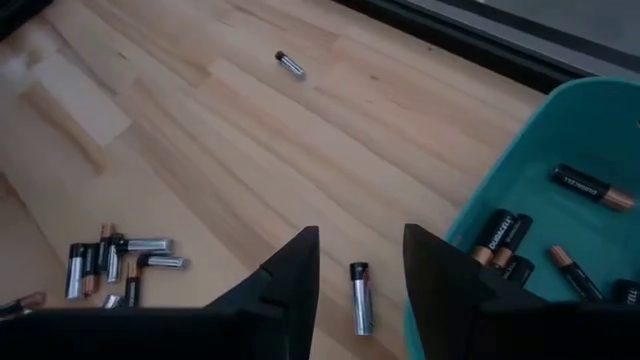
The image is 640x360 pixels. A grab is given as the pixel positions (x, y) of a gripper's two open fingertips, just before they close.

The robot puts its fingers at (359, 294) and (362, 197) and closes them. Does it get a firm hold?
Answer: No

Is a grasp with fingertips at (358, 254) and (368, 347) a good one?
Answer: Yes

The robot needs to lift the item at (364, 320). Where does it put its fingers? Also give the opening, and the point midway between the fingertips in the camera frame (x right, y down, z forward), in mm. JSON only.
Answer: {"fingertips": [[352, 247], [372, 355]], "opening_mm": 75, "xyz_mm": [28, 85, 235]}

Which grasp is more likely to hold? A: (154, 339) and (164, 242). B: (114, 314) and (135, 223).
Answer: B

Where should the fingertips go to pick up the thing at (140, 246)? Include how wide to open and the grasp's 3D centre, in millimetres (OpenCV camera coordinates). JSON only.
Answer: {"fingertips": [[115, 315], [137, 225]], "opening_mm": 76, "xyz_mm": [-169, 75, 279]}

